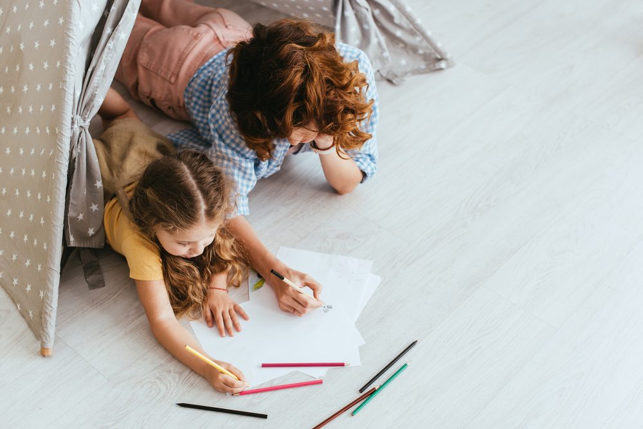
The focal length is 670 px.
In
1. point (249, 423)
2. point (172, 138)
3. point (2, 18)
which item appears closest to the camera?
point (249, 423)

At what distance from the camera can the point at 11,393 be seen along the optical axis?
1.20 m

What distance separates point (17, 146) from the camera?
132 cm

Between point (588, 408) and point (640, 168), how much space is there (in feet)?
2.33

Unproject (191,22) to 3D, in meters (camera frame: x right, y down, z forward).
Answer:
(-0.36, -0.52, 1.82)

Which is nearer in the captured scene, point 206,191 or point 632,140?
point 206,191

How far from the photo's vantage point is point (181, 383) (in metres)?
1.22

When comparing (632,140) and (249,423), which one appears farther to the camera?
(632,140)

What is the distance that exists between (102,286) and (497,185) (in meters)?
0.93

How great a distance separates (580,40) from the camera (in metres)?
2.00

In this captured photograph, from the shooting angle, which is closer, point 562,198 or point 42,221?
point 42,221

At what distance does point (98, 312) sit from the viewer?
4.36 ft

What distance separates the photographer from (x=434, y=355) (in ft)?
4.18

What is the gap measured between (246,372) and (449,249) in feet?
1.72

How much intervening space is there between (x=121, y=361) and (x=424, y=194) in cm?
77

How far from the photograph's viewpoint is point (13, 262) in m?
1.33

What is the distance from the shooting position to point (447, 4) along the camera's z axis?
2.13 m

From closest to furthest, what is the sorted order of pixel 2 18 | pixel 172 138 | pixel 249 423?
pixel 249 423 < pixel 2 18 < pixel 172 138

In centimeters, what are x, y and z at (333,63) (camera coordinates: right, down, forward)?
(2, -28, 124)

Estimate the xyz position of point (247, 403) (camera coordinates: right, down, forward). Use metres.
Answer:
(-0.13, 0.34, 1.20)

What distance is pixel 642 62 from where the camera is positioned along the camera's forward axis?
1930mm

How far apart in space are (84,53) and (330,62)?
470mm

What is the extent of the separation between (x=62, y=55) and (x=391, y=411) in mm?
869
